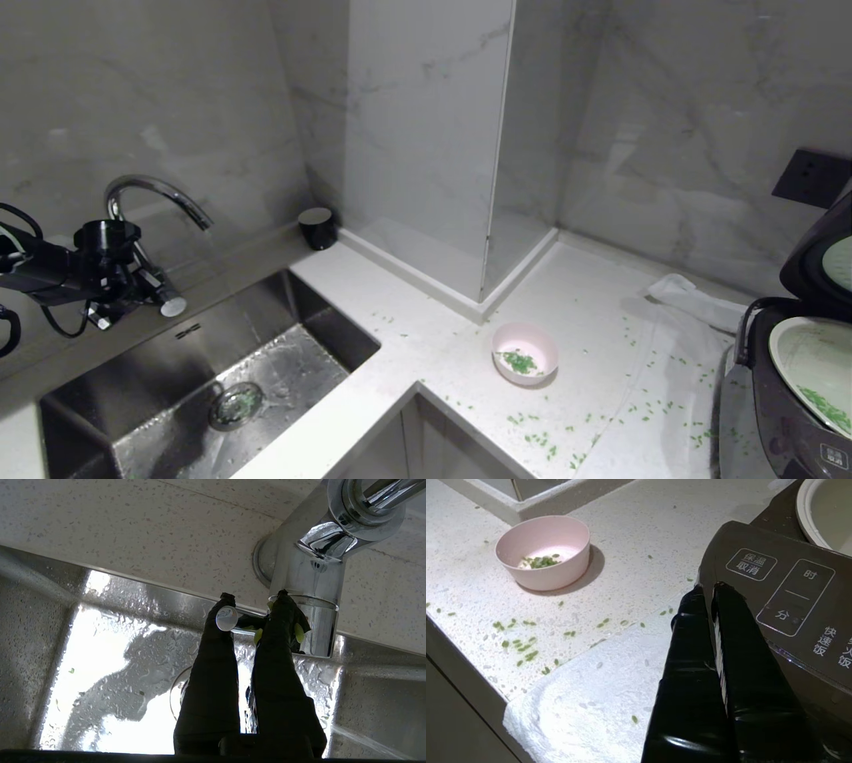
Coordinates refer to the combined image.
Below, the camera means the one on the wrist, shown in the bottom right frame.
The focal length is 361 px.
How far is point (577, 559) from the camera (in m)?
0.439
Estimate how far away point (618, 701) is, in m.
0.339
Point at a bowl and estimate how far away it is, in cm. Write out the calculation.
Pixel: (543, 552)
Edges: (498, 559), (590, 549)
Size in pixels = √((590 - 498)² + (559 - 549)²) = 93 px
Physical size ≈ 11.8 cm
Depth = focal length × physical size / size in pixels = 361 × 11.8 / 93 = 45.8 cm
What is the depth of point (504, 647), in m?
0.395
